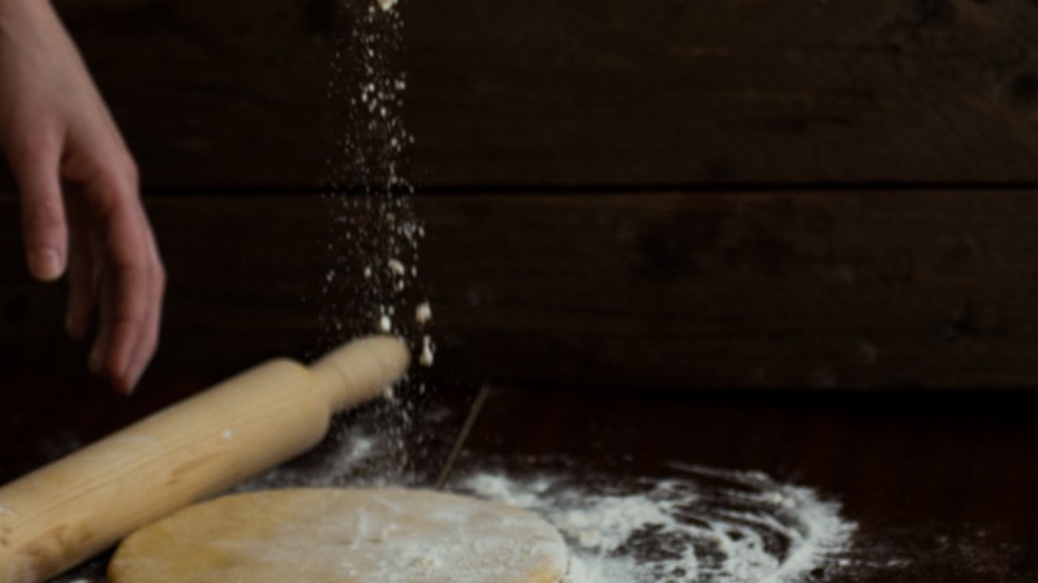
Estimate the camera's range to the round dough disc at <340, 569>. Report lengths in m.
About 1.378m.
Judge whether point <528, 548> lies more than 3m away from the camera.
No
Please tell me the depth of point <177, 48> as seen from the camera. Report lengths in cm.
190.7cm or so.
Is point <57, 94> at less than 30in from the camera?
No
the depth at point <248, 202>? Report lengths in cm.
Roughly 193.1cm from the viewpoint.
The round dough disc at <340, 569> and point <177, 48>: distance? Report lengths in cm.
That's roughly 63.1cm.
